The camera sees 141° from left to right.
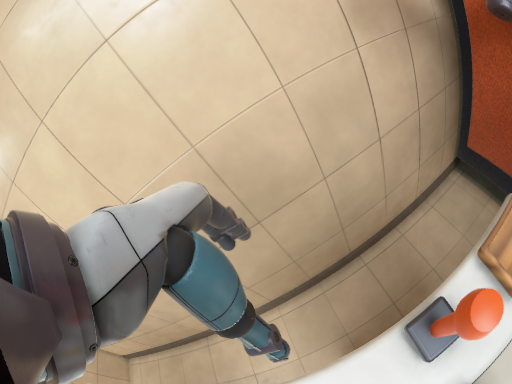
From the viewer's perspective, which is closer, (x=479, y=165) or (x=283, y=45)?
(x=283, y=45)

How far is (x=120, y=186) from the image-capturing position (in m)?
0.505

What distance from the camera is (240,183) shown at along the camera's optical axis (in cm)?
62.1

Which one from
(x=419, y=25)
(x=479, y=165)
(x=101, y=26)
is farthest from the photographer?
(x=479, y=165)

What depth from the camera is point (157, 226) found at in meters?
0.085

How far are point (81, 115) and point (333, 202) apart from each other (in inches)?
35.04

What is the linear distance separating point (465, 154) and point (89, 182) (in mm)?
1742

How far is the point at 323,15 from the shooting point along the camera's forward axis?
0.393 meters

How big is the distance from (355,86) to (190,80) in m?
0.480

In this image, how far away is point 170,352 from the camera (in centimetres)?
124.7

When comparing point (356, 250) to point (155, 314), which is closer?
point (155, 314)

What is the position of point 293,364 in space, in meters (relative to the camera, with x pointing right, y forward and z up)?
(0.210, 0.877, -0.967)

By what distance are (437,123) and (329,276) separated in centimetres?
107.4

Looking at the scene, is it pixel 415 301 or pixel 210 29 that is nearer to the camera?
pixel 210 29

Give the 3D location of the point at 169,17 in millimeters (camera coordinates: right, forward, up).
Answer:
(-191, 318, 384)

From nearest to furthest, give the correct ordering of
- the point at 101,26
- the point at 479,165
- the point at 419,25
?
the point at 101,26
the point at 419,25
the point at 479,165

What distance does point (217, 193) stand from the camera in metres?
0.616

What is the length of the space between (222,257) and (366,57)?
69.3 centimetres

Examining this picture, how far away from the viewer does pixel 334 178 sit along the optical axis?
0.724 metres

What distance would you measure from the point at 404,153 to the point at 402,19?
58.3 centimetres

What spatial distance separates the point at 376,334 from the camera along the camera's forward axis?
0.779 metres

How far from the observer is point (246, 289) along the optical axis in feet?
3.226

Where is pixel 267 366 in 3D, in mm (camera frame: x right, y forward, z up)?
(68, 927, -1028)
